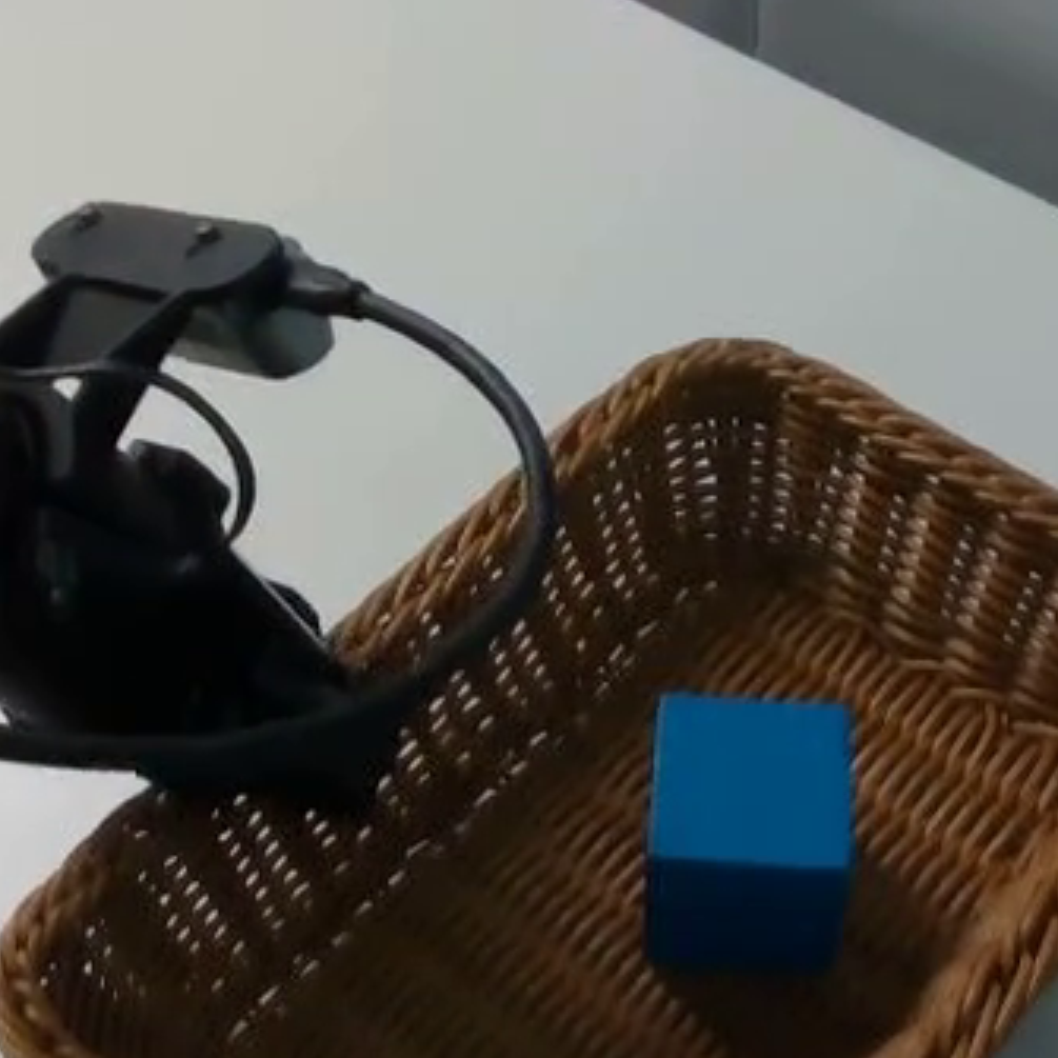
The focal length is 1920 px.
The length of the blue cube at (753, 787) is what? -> 2.8 inches
